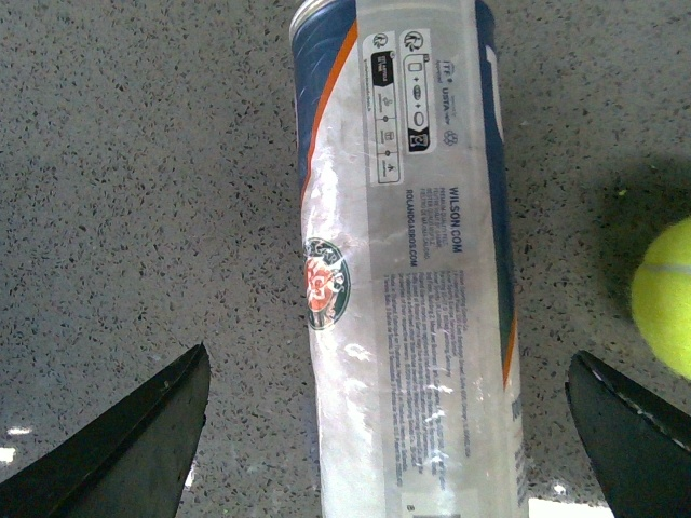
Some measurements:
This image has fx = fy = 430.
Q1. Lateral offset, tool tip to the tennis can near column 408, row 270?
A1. right by 1.1 cm

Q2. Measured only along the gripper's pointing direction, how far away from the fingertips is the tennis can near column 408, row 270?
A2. roughly 3.4 cm

